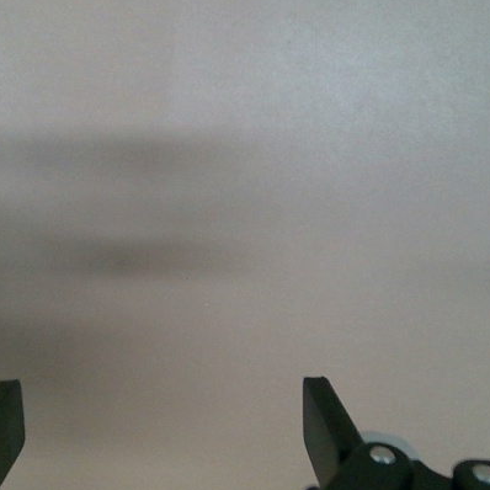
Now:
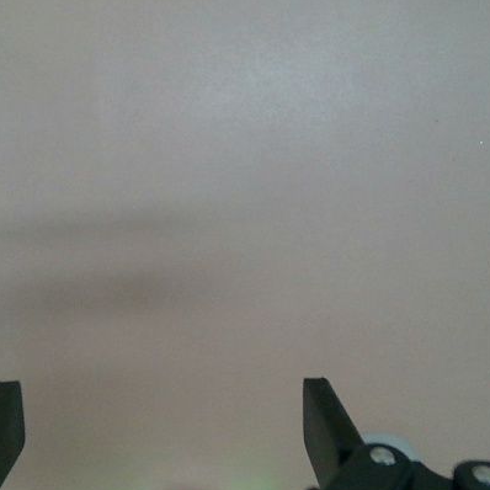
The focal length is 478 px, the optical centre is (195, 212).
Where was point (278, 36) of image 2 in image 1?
[465, 77]
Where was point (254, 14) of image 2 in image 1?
[430, 37]
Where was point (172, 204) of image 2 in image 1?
[258, 315]
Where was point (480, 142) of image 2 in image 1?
out of view
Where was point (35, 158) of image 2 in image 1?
[59, 224]
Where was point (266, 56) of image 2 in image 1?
[439, 107]
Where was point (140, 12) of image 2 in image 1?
[244, 19]
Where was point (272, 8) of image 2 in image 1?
[463, 29]
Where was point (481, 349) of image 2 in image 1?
out of view
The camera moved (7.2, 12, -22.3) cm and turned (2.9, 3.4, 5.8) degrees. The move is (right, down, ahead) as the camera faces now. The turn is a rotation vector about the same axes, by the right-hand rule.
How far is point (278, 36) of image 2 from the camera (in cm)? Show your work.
In image 1: (465, 77)
Lens distortion: small
With the camera's turn undone = (465, 77) rotated by (-2.9, -3.4, -5.8) degrees = (412, 82)
Disparity in x = 412 - 278 = 134 px
Pixels from centre = 412 - 195 = 217 px
Depth = (focal length * move right - pixels from centre * move ahead) / disparity = (478 * 7.2 - 217 * (-22.3)) / 134 = (3441.6 - (-4839.1)) / 134 = 8280.7 / 134 = 61.8 cm
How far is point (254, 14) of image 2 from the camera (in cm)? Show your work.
In image 1: (430, 37)
Lens distortion: small
With the camera's turn undone = (430, 37) rotated by (-2.9, -3.4, -5.8) degrees = (375, 48)
Disparity in x = 375 - 254 = 121 px
Pixels from centre = 375 - 195 = 180 px
Depth = (focal length * move right - pixels from centre * move ahead) / disparity = (478 * 7.2 - 180 * (-22.3)) / 121 = (3441.6 - (-4014)) / 121 = 7455.6 / 121 = 61.6 cm
